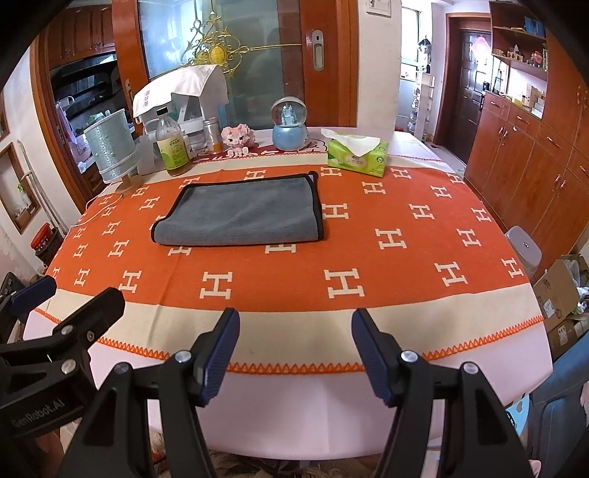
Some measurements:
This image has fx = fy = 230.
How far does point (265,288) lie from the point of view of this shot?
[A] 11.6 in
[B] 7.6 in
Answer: A
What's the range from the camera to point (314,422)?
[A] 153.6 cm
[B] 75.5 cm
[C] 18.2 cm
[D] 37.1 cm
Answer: C
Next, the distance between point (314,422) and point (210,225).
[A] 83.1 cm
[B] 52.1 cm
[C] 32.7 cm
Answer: C
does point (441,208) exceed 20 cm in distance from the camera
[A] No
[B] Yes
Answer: B
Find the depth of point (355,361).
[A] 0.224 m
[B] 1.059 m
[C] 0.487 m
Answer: A
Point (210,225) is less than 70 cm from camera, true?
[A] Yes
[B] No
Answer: A
